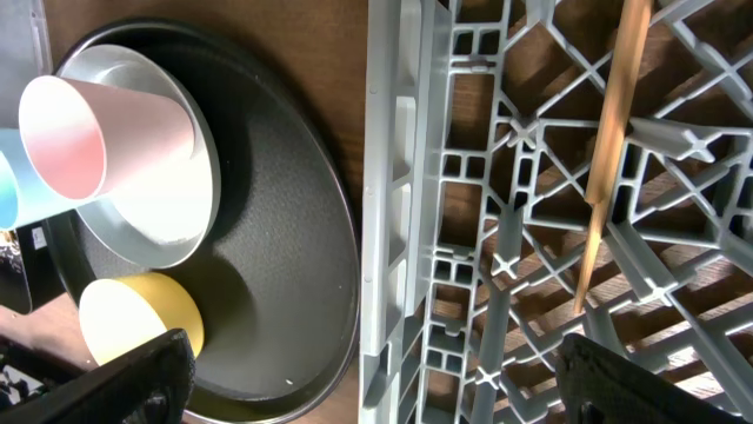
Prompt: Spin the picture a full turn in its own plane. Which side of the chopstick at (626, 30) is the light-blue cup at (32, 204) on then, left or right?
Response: left

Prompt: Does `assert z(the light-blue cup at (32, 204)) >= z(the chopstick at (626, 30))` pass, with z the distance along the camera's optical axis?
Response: yes

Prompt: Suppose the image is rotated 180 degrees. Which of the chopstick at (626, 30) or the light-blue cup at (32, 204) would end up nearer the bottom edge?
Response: the chopstick

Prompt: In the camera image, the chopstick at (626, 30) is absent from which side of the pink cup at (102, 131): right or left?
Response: left

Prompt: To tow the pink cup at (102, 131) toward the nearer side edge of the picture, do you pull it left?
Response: yes

